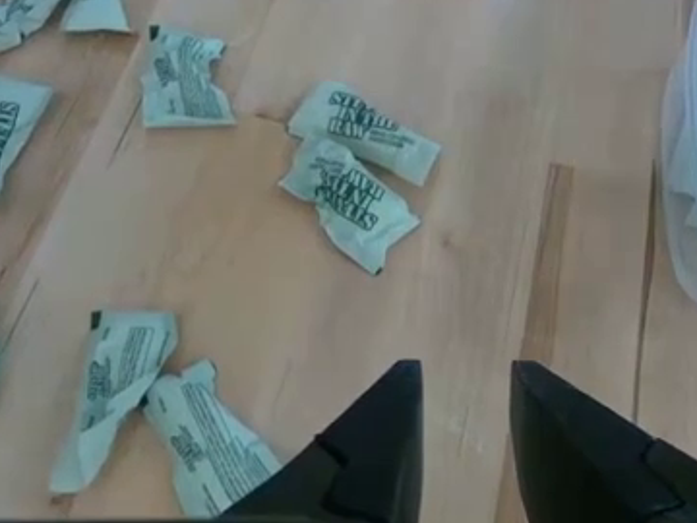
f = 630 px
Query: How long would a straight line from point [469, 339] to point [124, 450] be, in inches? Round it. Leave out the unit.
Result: 5
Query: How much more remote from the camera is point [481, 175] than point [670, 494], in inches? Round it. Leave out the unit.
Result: 8
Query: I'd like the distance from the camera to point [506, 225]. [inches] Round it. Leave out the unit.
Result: 9
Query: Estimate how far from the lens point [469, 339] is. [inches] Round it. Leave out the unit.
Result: 9
